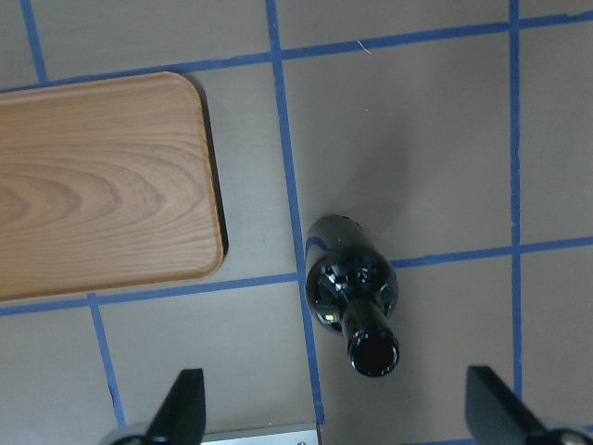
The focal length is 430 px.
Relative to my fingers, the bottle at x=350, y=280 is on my right.
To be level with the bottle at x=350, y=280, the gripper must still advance 5.8 inches.
